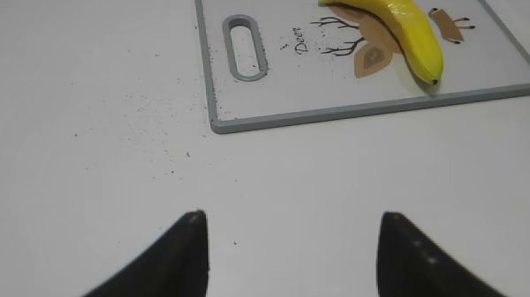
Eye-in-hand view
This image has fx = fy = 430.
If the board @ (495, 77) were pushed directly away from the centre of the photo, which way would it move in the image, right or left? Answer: Right.
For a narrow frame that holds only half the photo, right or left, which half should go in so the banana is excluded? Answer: Left.
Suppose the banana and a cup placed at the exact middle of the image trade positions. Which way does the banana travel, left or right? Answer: Left.
